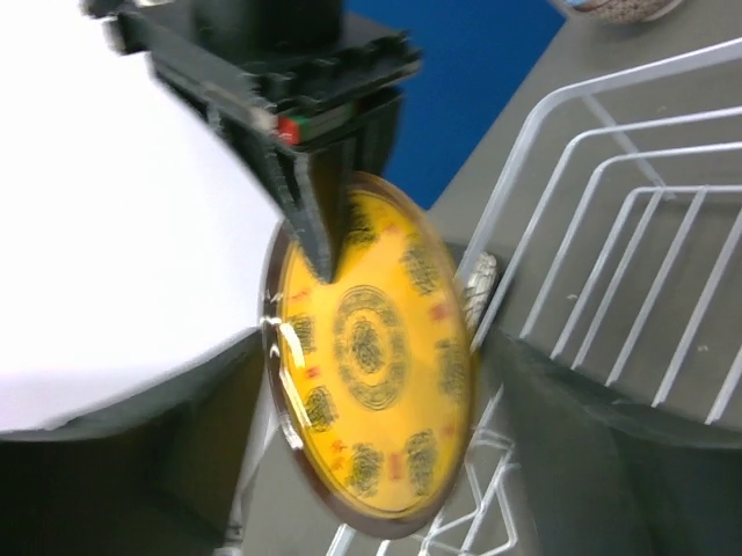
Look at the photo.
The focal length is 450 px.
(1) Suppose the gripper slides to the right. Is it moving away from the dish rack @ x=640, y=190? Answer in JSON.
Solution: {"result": false}
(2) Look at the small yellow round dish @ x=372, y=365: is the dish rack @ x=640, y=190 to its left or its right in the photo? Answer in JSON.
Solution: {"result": "right"}
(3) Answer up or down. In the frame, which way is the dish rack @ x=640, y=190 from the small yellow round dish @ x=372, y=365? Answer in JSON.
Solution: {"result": "up"}
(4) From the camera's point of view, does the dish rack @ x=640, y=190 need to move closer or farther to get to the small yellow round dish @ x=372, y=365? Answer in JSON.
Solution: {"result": "closer"}
